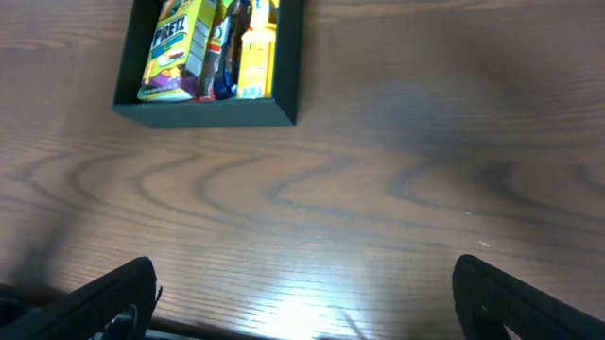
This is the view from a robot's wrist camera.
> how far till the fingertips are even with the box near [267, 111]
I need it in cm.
Approximately 26.1 cm
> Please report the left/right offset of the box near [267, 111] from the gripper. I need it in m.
Left 0.037 m
